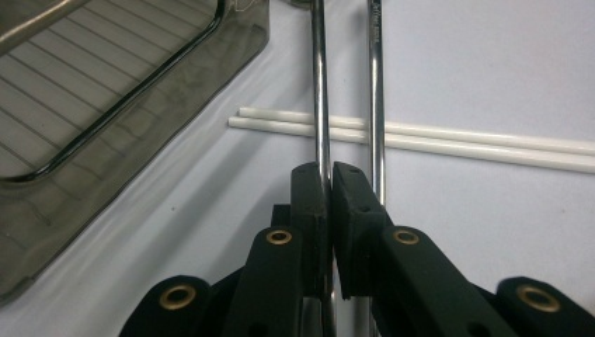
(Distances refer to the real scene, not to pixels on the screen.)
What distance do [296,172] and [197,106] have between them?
0.056m

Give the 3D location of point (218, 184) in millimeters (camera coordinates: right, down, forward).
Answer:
(-30, 6, 116)

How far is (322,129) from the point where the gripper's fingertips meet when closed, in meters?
0.026

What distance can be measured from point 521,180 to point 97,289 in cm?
16.1

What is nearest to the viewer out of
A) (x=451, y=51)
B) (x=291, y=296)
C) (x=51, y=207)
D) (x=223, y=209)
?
(x=291, y=296)

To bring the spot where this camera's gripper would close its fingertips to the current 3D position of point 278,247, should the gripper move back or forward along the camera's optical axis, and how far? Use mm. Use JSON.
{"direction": "back", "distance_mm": 48}

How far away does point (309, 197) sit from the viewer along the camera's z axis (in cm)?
8.2

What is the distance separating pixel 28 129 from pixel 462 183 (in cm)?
17.4

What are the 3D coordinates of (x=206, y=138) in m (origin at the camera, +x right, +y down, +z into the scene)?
(-0.037, -0.012, 0.125)

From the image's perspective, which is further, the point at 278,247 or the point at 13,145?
the point at 13,145

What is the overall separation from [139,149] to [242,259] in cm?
5.3

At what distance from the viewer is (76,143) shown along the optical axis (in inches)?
3.26

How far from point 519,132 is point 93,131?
16.5 cm

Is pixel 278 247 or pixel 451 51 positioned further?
pixel 451 51

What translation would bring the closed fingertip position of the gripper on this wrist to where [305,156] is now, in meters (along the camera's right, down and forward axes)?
(-0.007, -0.012, 0.009)

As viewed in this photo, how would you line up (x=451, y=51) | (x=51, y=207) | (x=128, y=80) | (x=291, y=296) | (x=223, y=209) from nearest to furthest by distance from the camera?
(x=291, y=296), (x=51, y=207), (x=223, y=209), (x=128, y=80), (x=451, y=51)

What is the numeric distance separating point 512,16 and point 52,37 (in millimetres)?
244

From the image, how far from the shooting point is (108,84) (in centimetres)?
13.3

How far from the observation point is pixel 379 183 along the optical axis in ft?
0.387

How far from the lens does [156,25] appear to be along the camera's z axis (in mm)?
151

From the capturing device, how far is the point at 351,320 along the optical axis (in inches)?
3.18

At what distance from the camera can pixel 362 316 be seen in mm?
81

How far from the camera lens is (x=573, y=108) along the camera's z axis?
0.143m

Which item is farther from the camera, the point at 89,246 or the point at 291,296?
the point at 89,246

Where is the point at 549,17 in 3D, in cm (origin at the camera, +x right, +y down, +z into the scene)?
(14.5, -8.7, 17.4)

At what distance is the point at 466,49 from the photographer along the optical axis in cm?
15.8

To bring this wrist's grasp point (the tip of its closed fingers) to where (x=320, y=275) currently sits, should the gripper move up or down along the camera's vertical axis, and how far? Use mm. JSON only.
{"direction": "down", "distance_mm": 21}
